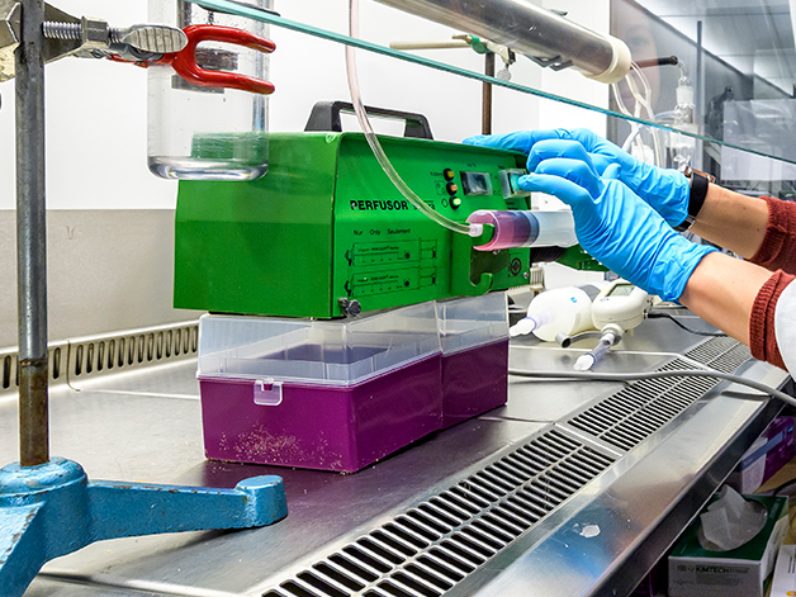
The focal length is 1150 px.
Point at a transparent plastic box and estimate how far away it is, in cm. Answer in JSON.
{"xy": [318, 388], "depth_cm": 76.9}
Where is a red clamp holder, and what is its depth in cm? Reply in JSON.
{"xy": [211, 75], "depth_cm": 62.0}
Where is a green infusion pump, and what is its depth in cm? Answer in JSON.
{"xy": [345, 227], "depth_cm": 76.6}
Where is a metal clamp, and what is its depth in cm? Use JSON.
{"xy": [58, 44], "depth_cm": 60.0}
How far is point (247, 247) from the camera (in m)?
0.78
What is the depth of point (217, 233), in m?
0.79
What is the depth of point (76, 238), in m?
1.07
